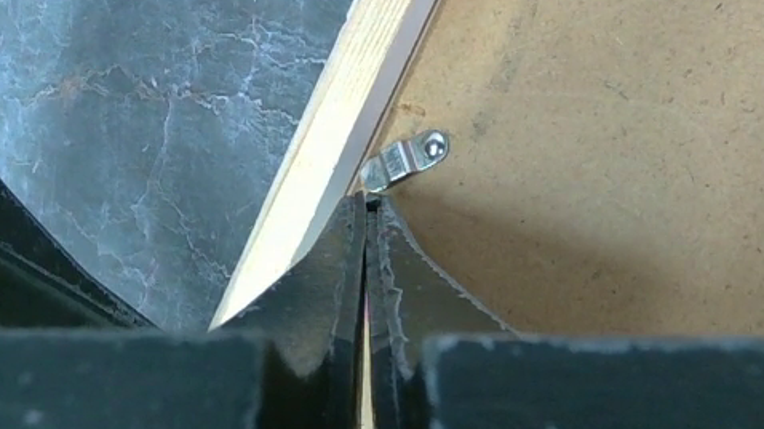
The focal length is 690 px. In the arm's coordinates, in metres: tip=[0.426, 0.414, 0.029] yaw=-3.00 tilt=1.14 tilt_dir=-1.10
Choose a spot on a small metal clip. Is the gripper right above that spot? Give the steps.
Small metal clip: pixel (413, 154)
Where the gripper would land: (382, 210)
Offset right in the picture ~ 0.009 m
Offset up in the picture ~ 0.012 m
Picture right, in the arm's axes = (cos(yaw), sin(yaw)) = (cos(-3.00), sin(-3.00)) = (-0.990, -0.141)
Picture up, in the arm's axes = (-sin(yaw), cos(yaw)) = (0.141, -0.990)
Move = offset right * picture right + offset up * picture up = 0.009 * (-0.990, -0.141) + 0.012 * (0.141, -0.990) = (-0.007, -0.013) m
New position = tip + move = (0.426, 0.414) + (-0.007, -0.013) = (0.419, 0.401) m
Length of the move = sqrt((-0.007)**2 + (-0.013)**2) = 0.015 m
Lined up (within 0.02 m)? 0.015 < 0.02, so yes
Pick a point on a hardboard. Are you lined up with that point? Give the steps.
Hardboard: pixel (732, 72)
Where the gripper would land: (382, 210)
Offset right in the picture ~ 0.073 m
Offset up in the picture ~ 0.021 m
Picture right, in the arm's axes = (cos(yaw), sin(yaw)) = (cos(-3.00), sin(-3.00)) = (-0.990, -0.141)
Picture up, in the arm's axes = (-sin(yaw), cos(yaw)) = (0.141, -0.990)
Move = offset right * picture right + offset up * picture up = 0.073 * (-0.990, -0.141) + 0.021 * (0.141, -0.990) = (-0.069, -0.031) m
New position = tip + move = (0.426, 0.414) + (-0.069, -0.031) = (0.357, 0.383) m
Length of the move = sqrt((-0.069)**2 + (-0.031)**2) = 0.076 m
Lined up (within 0.02 m)? 0.076 >= 0.02, so no
